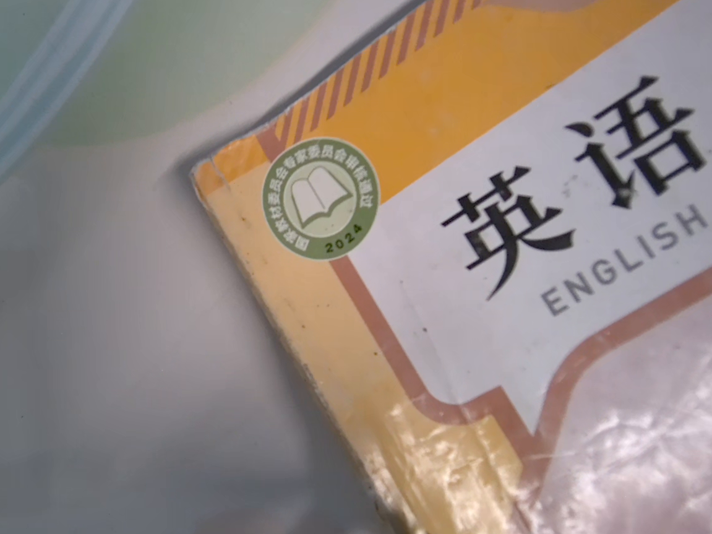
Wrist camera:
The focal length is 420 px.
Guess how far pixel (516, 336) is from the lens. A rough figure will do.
I'd say 0.11 m.
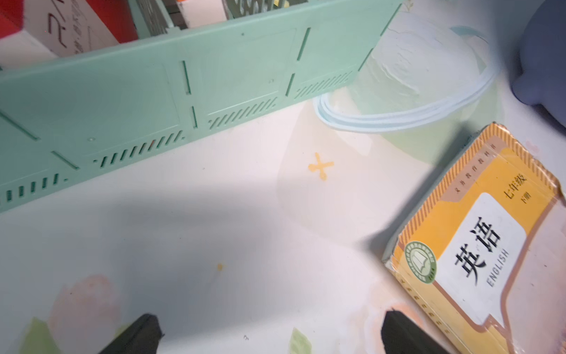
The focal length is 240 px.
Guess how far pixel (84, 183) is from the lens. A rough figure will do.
I'd say 0.16 m.
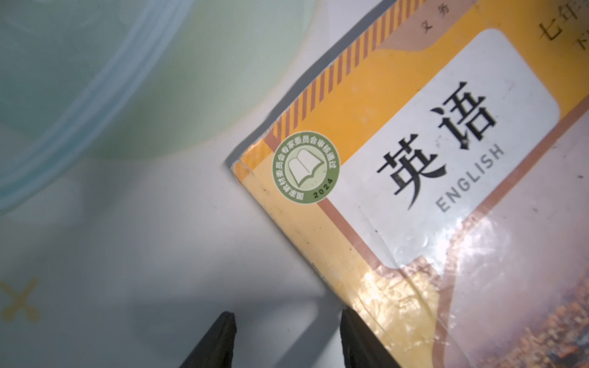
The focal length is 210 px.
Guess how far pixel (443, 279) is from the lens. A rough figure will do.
I'd say 0.09 m.
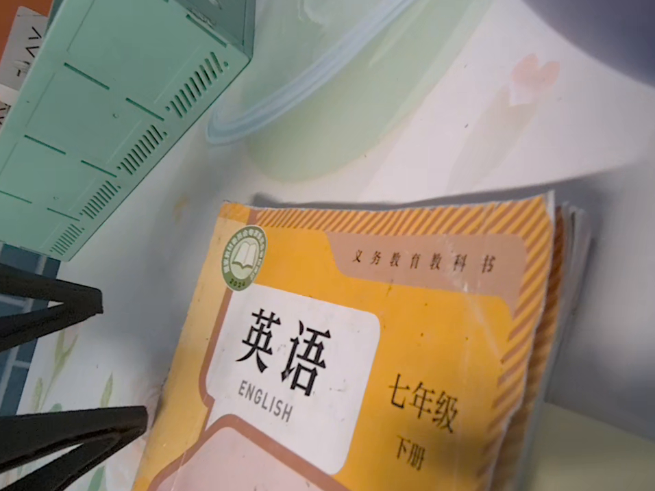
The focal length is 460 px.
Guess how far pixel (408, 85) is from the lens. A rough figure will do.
I'd say 0.19 m.
